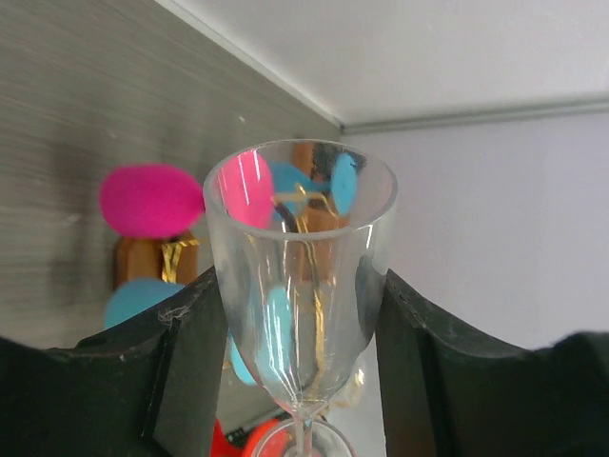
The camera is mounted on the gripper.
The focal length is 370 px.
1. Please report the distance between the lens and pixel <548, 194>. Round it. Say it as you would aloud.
thirty-two inches
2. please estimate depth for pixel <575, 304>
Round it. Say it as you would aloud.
thirty inches
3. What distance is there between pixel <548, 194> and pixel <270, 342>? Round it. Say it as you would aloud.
thirty-five inches
